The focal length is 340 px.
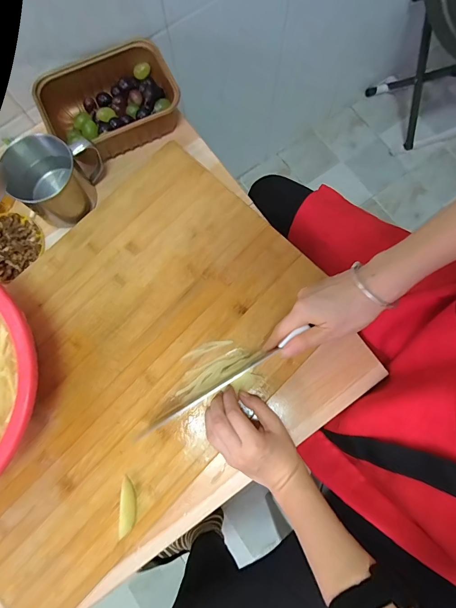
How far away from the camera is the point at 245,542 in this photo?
896 mm

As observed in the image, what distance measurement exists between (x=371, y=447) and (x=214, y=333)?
232 millimetres

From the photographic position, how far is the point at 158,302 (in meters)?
0.446

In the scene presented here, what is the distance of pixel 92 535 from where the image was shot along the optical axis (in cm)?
39.2

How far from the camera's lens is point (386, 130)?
1.074 m

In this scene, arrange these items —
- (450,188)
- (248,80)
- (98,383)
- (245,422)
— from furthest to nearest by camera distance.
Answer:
(450,188) > (248,80) > (98,383) > (245,422)

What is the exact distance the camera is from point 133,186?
48.1 cm

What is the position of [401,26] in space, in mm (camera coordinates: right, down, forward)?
(511, -815, 993)

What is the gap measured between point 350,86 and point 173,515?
141.1cm

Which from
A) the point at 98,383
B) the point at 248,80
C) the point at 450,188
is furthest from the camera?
the point at 450,188

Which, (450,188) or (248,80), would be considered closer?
(248,80)

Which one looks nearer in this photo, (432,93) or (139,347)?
(139,347)

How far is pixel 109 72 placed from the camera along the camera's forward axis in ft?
1.624

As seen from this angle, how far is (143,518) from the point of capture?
1.295ft

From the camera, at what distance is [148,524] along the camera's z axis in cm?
39.8

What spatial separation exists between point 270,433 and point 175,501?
14.5 centimetres

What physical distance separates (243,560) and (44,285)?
84.6 cm

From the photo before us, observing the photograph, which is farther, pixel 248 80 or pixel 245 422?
pixel 248 80

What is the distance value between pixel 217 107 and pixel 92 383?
88.4 cm

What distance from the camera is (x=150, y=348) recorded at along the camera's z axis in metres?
0.430

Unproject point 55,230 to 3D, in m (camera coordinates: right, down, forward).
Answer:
(-0.251, -0.107, 0.491)

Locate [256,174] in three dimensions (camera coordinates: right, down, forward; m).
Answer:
(0.090, -0.409, 1.066)

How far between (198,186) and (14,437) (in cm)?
37.8
